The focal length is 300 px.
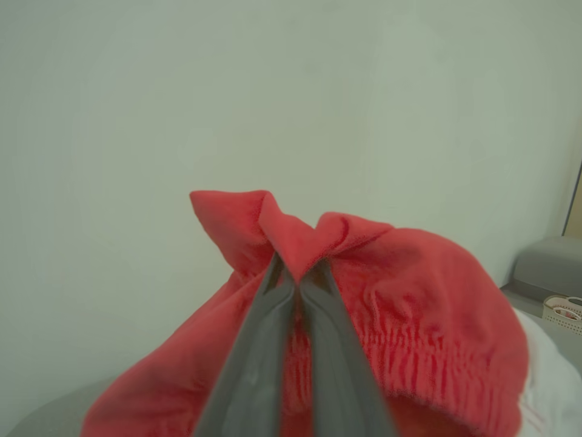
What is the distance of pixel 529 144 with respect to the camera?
93.5 centimetres

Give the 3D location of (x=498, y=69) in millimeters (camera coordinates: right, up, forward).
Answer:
(540, 388, 755)

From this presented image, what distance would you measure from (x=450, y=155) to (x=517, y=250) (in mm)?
677

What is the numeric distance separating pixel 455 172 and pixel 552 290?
0.84 m

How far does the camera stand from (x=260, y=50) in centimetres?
45.9

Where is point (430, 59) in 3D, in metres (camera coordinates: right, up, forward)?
(0.294, 0.335, 0.630)

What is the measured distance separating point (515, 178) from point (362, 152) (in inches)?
27.15

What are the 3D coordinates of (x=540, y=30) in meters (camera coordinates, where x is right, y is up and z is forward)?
(0.703, 0.533, 0.803)

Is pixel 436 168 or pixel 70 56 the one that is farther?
pixel 436 168

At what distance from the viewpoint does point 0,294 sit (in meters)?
0.38

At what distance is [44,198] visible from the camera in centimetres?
37.9

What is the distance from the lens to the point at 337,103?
0.55 meters

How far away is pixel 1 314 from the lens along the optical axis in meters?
0.38

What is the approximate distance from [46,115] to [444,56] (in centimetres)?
71.7

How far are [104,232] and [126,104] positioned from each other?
0.564ft

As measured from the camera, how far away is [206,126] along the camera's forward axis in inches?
17.73

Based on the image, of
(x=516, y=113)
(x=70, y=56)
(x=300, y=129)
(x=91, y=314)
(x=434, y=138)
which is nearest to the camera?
(x=70, y=56)

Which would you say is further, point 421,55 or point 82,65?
point 421,55

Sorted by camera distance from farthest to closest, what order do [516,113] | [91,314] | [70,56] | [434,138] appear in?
[516,113], [434,138], [91,314], [70,56]

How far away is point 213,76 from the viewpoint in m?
0.44

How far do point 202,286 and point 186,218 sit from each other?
0.406 feet

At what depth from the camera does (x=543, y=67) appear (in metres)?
0.86

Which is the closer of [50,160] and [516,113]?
[50,160]
